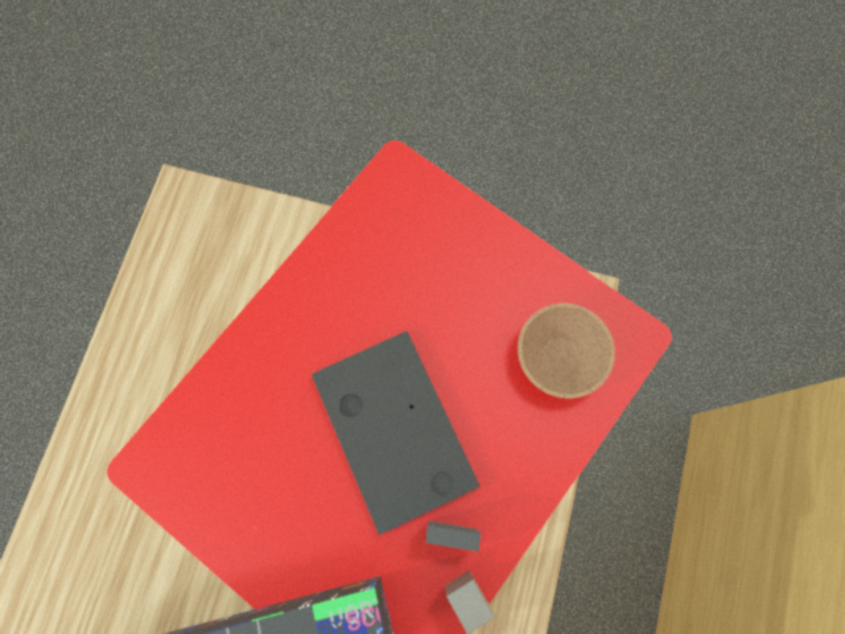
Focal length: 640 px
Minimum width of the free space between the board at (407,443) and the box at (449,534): 0.7 cm
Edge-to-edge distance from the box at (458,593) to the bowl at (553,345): 17.4 cm
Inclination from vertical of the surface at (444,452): 90°
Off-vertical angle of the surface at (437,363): 90°
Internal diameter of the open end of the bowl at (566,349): 8.4 cm
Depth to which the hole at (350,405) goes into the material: 0.5 cm
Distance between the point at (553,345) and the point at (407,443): 17.4 cm
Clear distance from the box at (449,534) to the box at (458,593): 2.2 cm
